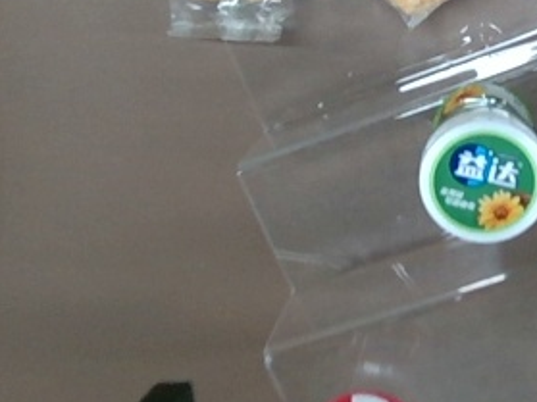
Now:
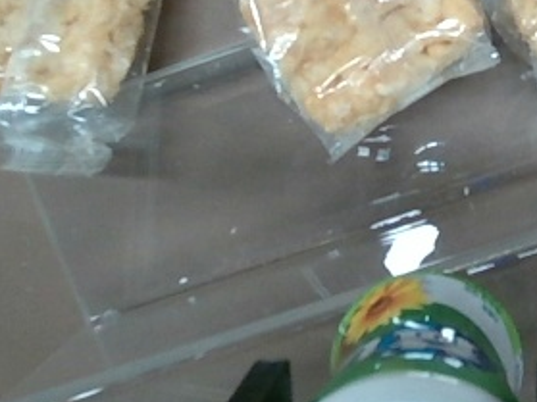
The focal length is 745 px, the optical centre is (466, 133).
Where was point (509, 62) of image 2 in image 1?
out of view
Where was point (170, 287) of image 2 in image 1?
[312, 109]
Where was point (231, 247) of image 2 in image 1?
[345, 87]
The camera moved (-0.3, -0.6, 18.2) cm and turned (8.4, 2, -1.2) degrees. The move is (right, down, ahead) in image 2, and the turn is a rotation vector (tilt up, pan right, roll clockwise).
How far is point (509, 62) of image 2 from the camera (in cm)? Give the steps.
Match in image 1: out of view, so can't triangulate
Depth by eye ≈ 28.0 cm
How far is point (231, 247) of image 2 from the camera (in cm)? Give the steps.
Match in image 1: (345, 87)
Lens distortion: small
Corrected for the turn = (345, 87) rotated by (-8.4, -2, 1.2) degrees = (318, 194)
Parallax in x = 318 − 231 = 87 px
Pixels from centre = 318 − 466 = -148 px
Depth = (focal length × move right − pixels from centre × move ahead) / parallax = (745 × (-0.3) − (-148) × 18.2) / 87 = (-223.5 − (-2693.6)) / 87 = 2470.1 / 87 = 28.4 cm
